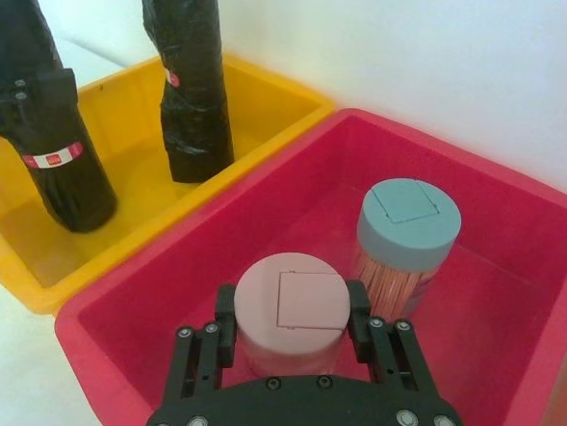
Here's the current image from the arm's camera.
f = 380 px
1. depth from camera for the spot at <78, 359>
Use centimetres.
15.4
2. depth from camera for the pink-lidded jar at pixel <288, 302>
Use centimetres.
15.3
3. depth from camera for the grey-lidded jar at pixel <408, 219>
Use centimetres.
18.9
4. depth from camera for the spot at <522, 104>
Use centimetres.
22.6
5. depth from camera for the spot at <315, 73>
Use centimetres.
31.2
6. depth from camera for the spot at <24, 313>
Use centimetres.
23.7
